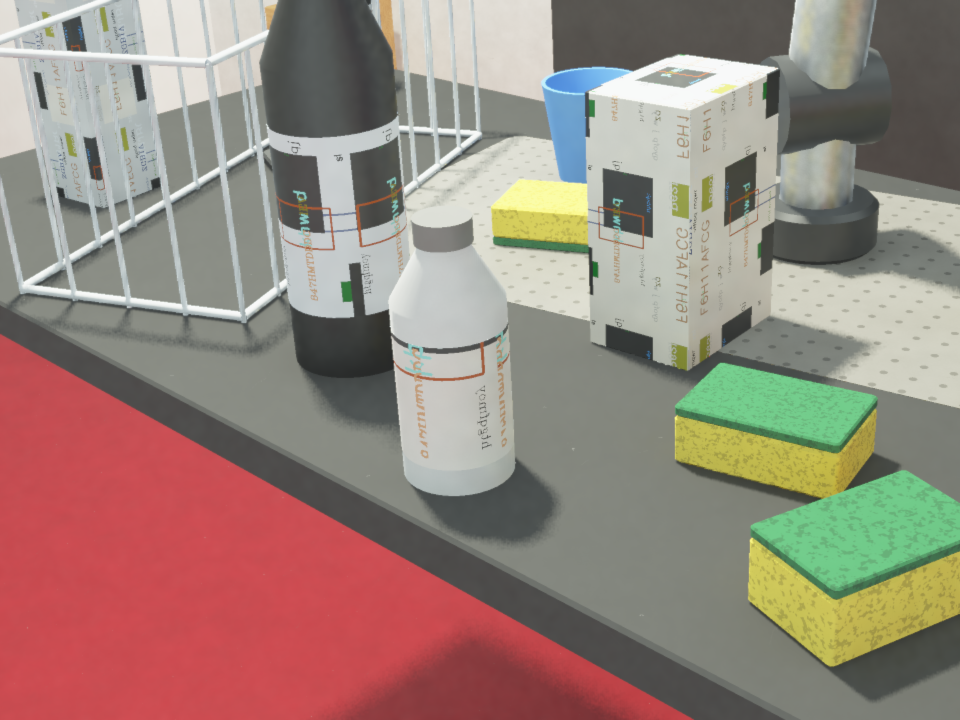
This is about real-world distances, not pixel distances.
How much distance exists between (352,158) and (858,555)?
1.195 feet

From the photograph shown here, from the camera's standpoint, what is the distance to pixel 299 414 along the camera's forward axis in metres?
0.813

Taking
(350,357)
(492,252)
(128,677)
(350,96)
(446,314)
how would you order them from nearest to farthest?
1. (446,314)
2. (350,96)
3. (350,357)
4. (492,252)
5. (128,677)

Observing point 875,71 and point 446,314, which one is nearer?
point 446,314

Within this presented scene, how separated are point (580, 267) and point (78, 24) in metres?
0.441

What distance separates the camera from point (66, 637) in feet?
7.188

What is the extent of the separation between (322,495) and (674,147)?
0.271 meters

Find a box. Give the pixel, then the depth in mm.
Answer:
(681, 206), 791 mm

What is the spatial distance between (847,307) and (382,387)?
30.3 cm

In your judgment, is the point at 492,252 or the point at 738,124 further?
the point at 492,252

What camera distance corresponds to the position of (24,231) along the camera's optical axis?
3.661ft

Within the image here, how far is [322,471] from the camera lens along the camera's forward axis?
755 millimetres

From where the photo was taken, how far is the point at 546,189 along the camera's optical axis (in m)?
1.043

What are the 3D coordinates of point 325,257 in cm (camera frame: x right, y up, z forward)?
(-8.9, 5.9, 81.8)

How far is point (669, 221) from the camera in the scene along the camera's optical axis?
0.801 metres

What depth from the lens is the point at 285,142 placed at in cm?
79.5

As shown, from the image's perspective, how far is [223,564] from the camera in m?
2.348

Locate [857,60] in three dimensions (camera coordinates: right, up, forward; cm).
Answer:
(24.4, 19.4, 91.4)
